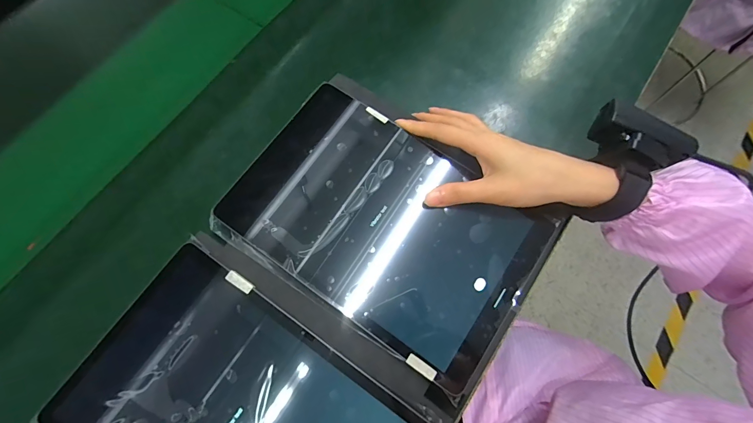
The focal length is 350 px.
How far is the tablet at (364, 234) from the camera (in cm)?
30.3
